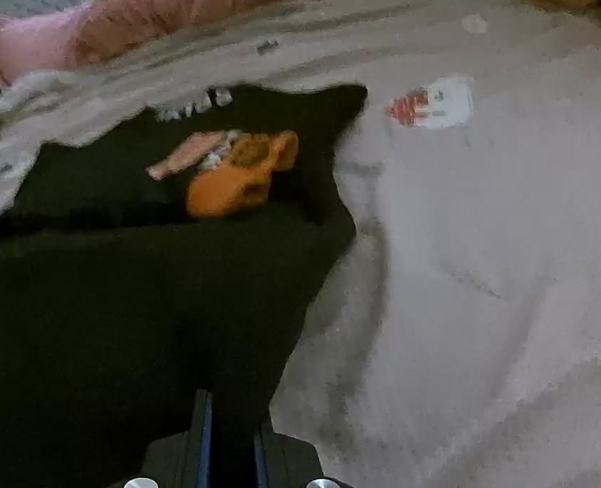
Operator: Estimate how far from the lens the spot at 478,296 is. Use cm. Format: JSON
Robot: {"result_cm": 19.1}
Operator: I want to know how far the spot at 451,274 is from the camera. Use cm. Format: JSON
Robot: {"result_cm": 20.4}
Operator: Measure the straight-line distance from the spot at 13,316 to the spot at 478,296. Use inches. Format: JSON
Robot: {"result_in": 11.0}
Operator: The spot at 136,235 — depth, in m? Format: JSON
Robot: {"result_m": 0.267}
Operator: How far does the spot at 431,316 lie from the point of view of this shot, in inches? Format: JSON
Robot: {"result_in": 7.4}
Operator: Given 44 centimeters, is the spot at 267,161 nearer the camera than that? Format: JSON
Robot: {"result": true}
